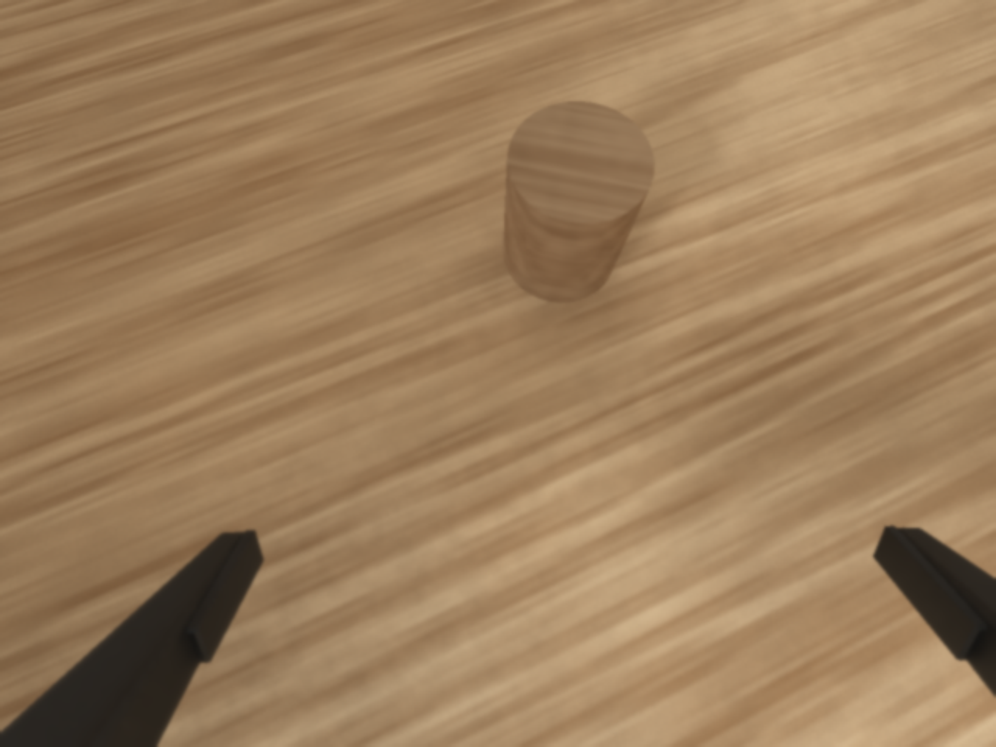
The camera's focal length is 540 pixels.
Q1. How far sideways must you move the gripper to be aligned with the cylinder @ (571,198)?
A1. 0.2 cm right

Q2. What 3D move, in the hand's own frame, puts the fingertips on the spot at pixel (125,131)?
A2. 11.5 cm left, 6.2 cm up, 9.0 cm forward

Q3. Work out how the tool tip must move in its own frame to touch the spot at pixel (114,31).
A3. 12.6 cm left, 8.8 cm up, 11.5 cm forward

